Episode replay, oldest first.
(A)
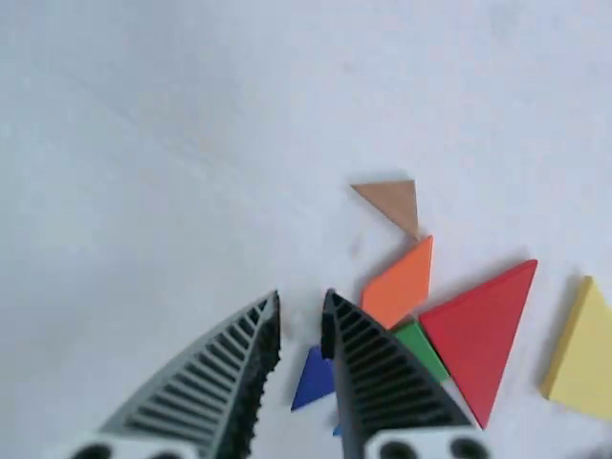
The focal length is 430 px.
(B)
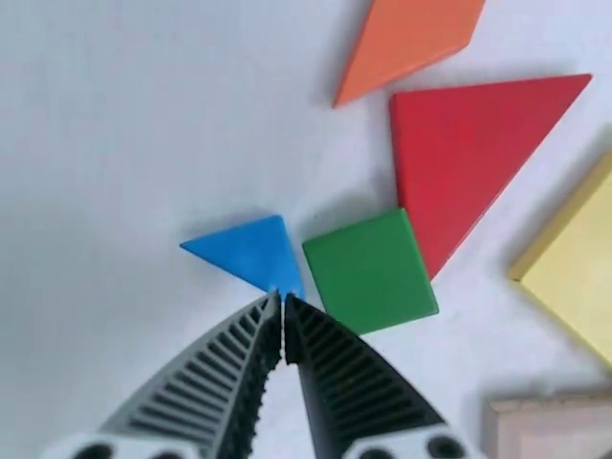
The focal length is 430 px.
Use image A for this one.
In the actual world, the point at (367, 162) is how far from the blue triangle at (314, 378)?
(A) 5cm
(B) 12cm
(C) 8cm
(B)
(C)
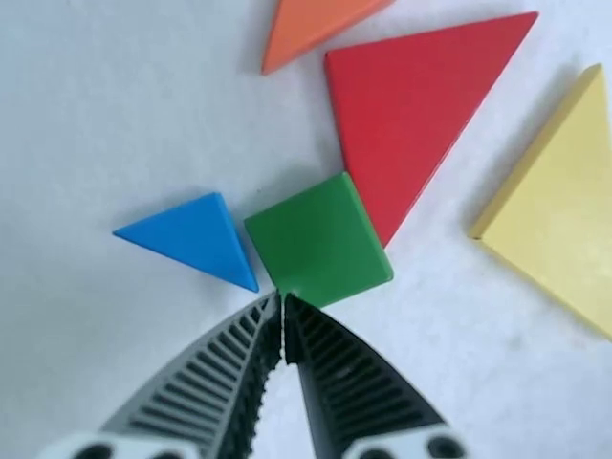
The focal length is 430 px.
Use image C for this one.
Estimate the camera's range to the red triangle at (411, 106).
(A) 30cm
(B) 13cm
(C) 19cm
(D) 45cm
(B)
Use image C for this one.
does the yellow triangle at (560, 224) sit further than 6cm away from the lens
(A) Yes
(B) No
(A)
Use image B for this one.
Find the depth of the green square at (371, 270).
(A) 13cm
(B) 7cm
(A)
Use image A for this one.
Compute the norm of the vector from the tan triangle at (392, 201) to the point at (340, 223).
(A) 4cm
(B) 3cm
(B)
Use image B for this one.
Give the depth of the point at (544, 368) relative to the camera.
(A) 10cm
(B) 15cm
(B)
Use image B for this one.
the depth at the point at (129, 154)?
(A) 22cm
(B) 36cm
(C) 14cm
(C)
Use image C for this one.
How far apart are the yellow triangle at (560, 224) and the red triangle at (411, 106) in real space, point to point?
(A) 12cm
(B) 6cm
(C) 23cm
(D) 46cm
(B)
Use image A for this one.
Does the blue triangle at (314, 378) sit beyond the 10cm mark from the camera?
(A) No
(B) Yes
(B)
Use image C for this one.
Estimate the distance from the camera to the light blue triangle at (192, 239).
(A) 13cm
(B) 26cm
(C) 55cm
(A)
